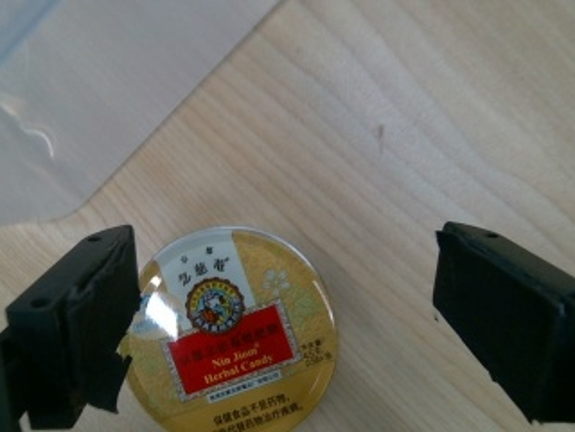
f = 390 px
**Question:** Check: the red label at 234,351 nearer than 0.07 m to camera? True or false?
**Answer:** False.

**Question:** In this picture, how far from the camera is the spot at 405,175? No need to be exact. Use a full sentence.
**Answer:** The distance from the camera to the spot at 405,175 is 0.15 m.

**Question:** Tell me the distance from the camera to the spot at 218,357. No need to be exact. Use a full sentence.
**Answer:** The range from the camera to the spot at 218,357 is 0.12 m.

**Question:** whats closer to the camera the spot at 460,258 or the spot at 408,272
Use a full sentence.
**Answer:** Between the spot at 408,272 and the spot at 460,258, the nearer to the camera turns out to be the spot at 460,258.

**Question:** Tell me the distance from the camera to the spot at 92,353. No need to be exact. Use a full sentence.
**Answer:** The estimated depth of the spot at 92,353 from the camera is 0.07 m.

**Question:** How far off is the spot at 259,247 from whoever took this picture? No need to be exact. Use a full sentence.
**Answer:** From the lens, the spot at 259,247 is about 0.12 m away.

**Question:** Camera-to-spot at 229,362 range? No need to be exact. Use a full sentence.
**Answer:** The z-distance from the camera to the spot at 229,362 is 0.12 m.

